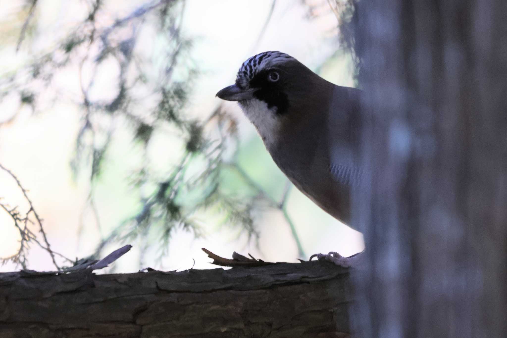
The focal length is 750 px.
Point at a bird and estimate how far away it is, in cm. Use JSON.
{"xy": [305, 130], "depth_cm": 53.4}
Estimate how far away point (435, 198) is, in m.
0.263
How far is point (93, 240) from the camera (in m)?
0.514
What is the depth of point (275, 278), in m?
0.442
